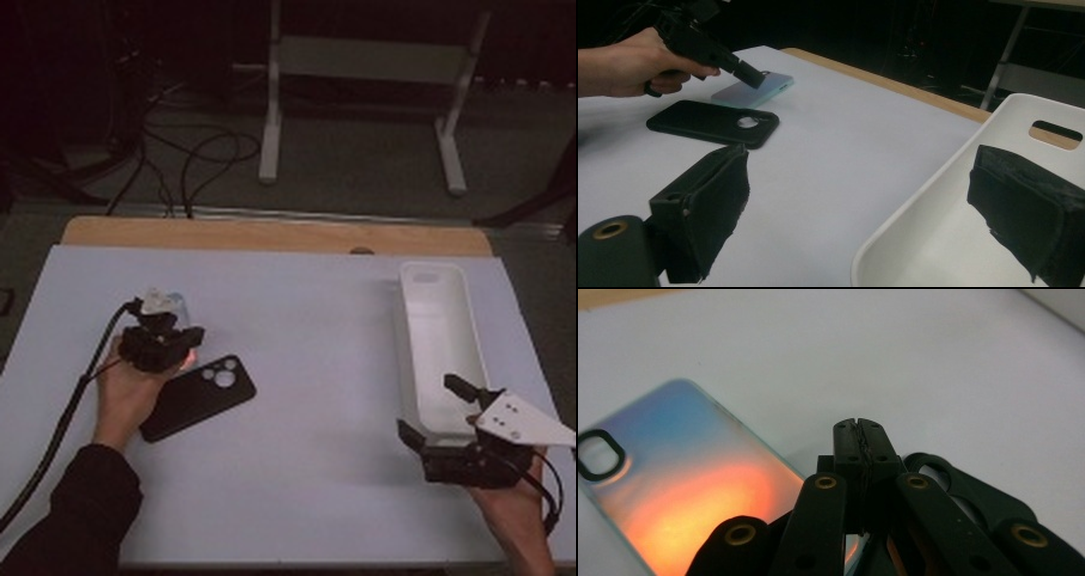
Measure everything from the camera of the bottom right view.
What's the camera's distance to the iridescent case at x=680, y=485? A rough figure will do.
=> roughly 0.13m
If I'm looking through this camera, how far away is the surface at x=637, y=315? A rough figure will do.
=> roughly 0.19m
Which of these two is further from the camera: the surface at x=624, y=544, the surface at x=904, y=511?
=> the surface at x=624, y=544
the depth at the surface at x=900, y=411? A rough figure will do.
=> roughly 0.18m
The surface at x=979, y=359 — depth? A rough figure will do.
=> roughly 0.22m
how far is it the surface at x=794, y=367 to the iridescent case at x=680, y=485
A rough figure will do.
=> roughly 0.10m
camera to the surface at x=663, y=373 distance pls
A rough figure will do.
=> roughly 0.17m
